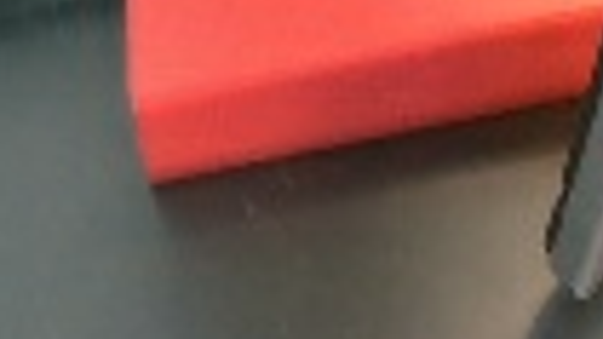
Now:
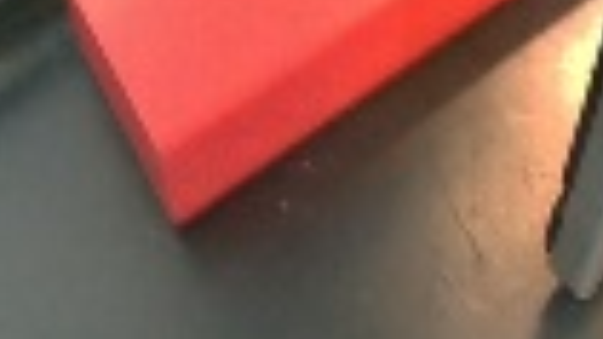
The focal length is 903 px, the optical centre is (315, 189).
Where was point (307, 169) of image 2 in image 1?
[282, 179]
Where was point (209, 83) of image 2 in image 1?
[197, 59]
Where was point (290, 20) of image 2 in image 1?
[293, 31]
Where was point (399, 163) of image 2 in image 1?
[367, 211]
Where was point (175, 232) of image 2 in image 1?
[146, 184]
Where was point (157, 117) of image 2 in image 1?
[142, 72]
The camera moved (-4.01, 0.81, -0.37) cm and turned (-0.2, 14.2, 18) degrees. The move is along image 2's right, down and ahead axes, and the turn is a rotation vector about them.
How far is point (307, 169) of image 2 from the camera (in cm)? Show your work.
Same point in image 1: (282, 179)
Lens distortion: small
With the camera's turn undone = (282, 179) rotated by (0.2, -14.2, -18) degrees = (53, 223)
Parallax in x = 53 - 307 = -254 px
Pixels from centre = 53 - 315 = -262 px
Depth = (focal length * move right - pixels from centre * move ahead) / parallax = (903 * (-4.01) - (-262) * (-0.37)) / (-254) = (-3621.03 - 96.94) / (-254) = -3717.97 / (-254) = 14.6 cm
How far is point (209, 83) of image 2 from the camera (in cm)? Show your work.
Same point in image 1: (197, 59)
Lens distortion: small, but non-square pixels can throw off triangulation
Depth by eye: about 13.6 cm
